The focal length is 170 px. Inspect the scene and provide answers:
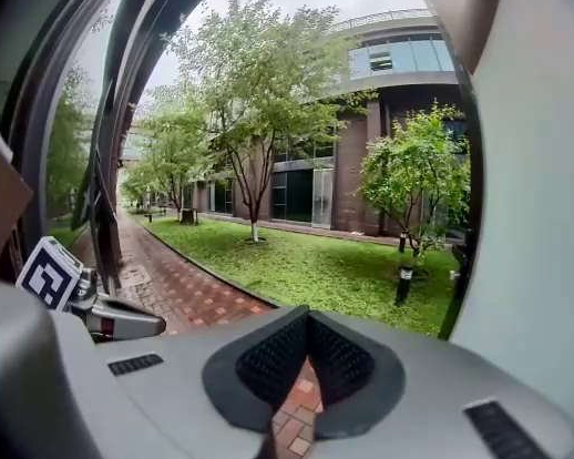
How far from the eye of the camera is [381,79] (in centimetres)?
404.1

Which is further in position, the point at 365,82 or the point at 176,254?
the point at 365,82

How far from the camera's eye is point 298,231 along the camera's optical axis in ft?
20.590

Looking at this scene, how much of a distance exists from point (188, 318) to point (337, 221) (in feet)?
19.493

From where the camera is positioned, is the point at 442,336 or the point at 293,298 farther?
the point at 293,298

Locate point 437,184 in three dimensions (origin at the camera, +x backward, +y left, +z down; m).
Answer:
(-1.660, -2.001, -0.591)

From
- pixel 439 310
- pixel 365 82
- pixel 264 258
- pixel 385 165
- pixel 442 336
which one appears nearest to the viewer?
pixel 442 336

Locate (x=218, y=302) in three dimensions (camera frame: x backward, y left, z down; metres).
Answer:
(-1.974, 0.873, 0.918)

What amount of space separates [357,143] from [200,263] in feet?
20.568

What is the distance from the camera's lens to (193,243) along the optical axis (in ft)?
14.143

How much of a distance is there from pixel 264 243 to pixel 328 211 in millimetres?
3399

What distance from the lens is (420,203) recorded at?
4.319 m

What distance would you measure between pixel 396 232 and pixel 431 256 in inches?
79.24

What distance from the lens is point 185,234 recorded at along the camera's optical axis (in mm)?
5257

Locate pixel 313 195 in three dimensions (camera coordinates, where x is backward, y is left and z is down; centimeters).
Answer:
(-705.1, -112.4, -147.9)

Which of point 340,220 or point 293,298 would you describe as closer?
point 293,298

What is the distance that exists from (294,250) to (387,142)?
9.861ft

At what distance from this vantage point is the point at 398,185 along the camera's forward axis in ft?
6.415

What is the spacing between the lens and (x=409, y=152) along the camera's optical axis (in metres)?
1.757

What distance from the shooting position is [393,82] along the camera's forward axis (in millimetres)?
3816

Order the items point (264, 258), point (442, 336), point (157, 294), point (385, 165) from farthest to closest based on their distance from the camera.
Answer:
1. point (264, 258)
2. point (385, 165)
3. point (157, 294)
4. point (442, 336)

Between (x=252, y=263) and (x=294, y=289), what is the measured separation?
1.206 meters

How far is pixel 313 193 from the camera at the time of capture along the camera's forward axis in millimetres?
7027
